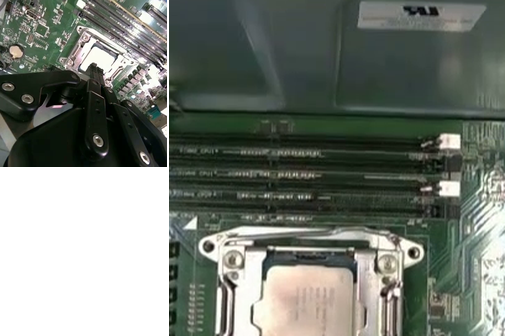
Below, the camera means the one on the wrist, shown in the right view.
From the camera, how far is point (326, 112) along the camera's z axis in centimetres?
22.9

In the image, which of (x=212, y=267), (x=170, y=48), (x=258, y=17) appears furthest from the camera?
(x=212, y=267)

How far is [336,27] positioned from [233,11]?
0.027 m

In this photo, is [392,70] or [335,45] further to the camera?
[392,70]

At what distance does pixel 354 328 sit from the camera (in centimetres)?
21.5

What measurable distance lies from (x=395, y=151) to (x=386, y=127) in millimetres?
12

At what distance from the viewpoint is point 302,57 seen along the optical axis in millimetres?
157

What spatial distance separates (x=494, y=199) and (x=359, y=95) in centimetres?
8.2

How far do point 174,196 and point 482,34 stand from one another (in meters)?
0.154

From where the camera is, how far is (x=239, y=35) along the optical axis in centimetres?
14.1

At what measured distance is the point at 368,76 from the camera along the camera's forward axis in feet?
0.577

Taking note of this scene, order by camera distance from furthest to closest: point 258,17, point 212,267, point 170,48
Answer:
point 212,267 → point 170,48 → point 258,17

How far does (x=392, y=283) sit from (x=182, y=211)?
3.99 inches

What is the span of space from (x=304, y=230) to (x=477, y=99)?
0.309 ft

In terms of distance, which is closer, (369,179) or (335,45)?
(335,45)

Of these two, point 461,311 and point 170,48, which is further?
point 461,311

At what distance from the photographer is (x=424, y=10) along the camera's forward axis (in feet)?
0.391

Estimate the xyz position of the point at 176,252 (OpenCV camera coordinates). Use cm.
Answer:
(-7.4, 3.9, 22.3)

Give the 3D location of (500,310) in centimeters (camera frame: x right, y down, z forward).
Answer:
(7.5, 6.5, 22.5)

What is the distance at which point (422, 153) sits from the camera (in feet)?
0.746

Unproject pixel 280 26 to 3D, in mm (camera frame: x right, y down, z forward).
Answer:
(-15, -38, 133)

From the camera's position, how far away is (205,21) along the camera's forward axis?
5.18 inches

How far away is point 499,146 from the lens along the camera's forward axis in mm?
233
